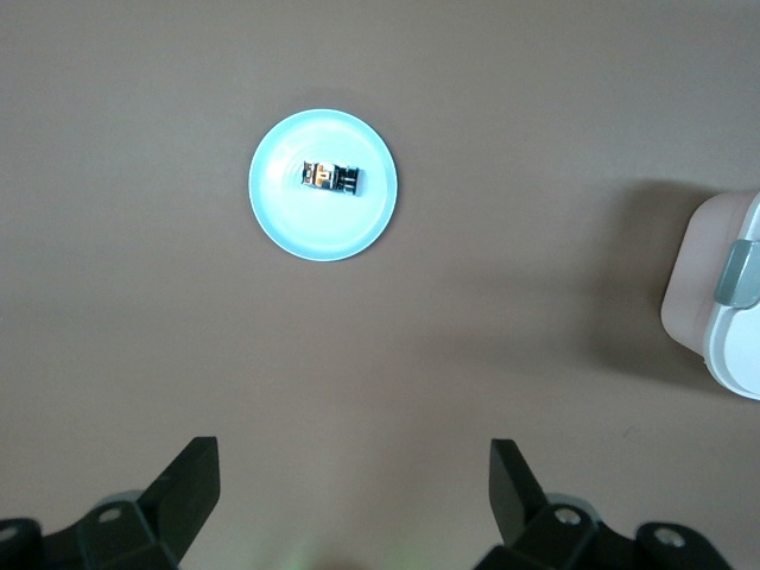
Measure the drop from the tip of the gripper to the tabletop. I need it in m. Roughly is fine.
0.45
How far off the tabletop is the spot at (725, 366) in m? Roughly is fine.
0.15
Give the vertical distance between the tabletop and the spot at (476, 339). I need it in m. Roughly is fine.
0.00
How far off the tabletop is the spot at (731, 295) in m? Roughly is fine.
0.16
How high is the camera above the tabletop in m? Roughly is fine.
0.60
